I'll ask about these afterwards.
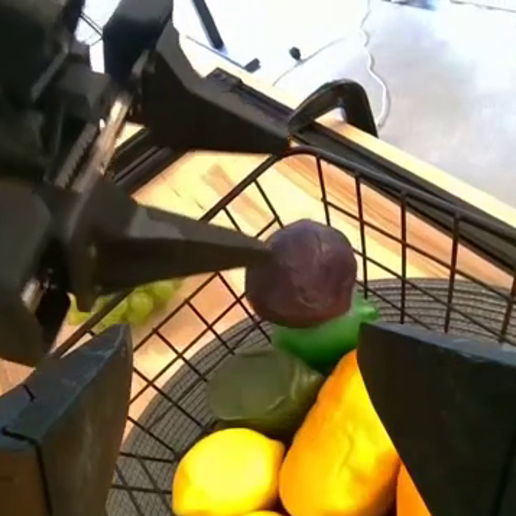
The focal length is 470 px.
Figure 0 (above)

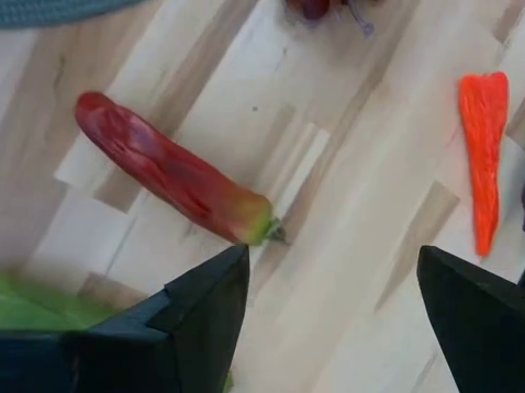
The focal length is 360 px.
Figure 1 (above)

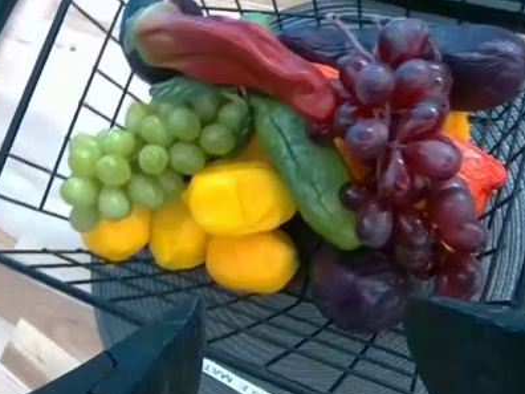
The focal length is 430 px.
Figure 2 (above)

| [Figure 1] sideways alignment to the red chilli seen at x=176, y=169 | 3 inches to the left |
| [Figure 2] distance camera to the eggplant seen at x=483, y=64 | 8 inches |
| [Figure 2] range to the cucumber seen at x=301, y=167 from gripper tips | 5 inches |
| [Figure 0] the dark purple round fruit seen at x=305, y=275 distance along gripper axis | 5 inches |
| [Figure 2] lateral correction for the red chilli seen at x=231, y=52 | left |
